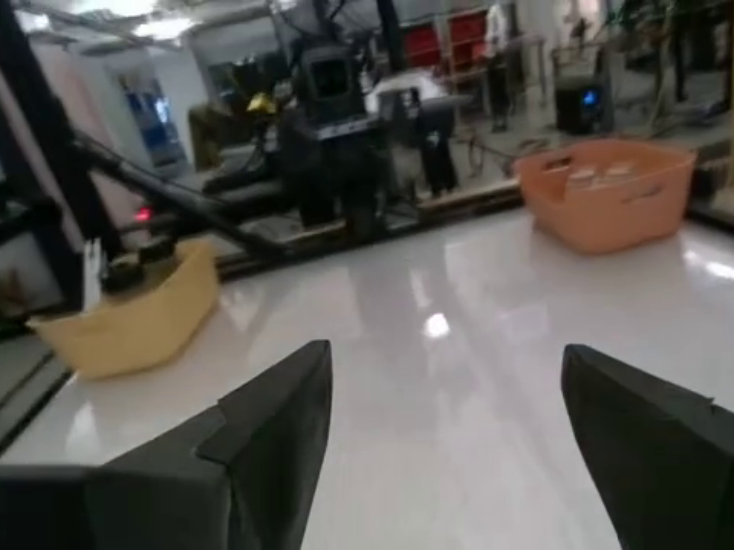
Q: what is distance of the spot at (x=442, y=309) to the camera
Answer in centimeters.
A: Its depth is about 47.0 centimeters.
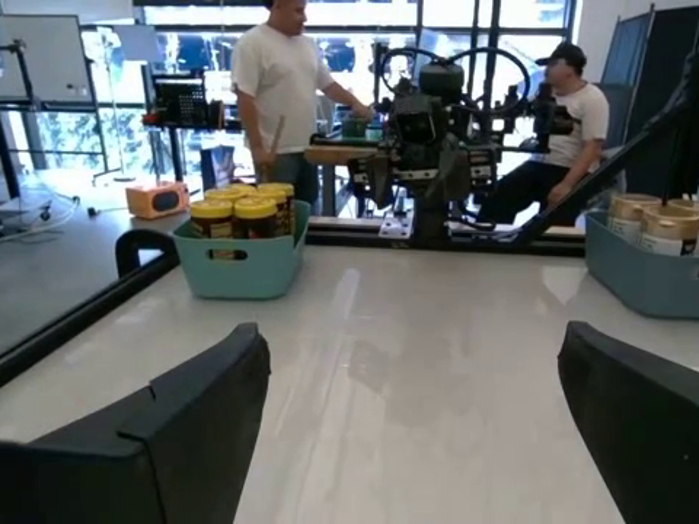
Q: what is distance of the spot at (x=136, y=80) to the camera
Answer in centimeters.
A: Its depth is about 316.7 centimeters.
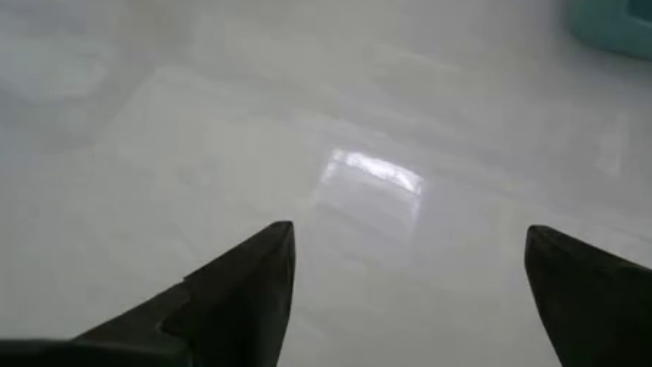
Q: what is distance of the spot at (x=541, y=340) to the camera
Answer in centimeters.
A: Its depth is about 26.5 centimeters.
